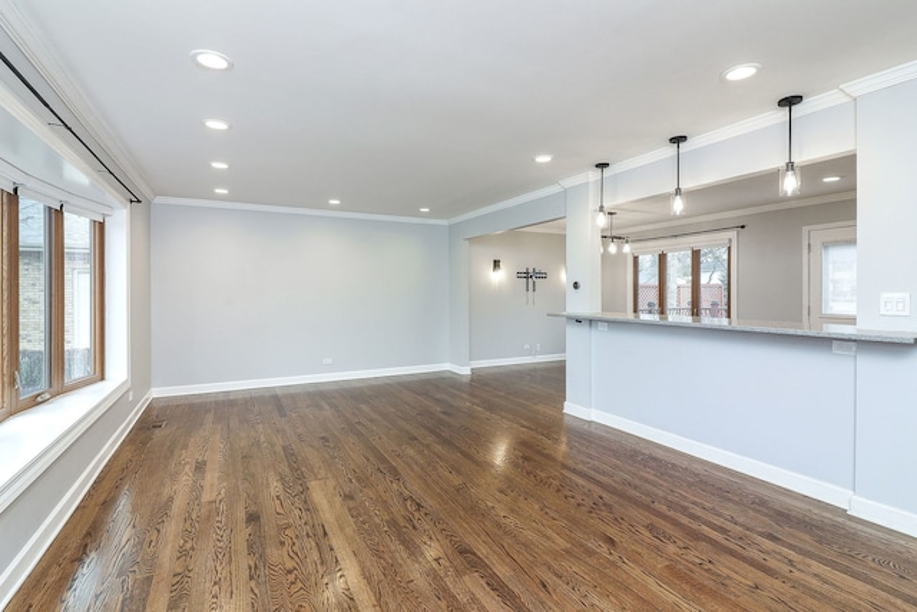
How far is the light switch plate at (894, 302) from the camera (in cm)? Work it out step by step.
Edges: (879, 304), (910, 304)
Physical size: about 17.5 cm
Size in pixels = 910 - 879 = 31 px
Focal length: about 460 px
Depth = focal length * physical size / size in pixels = 460 * 17.5 / 31 = 259.7 cm
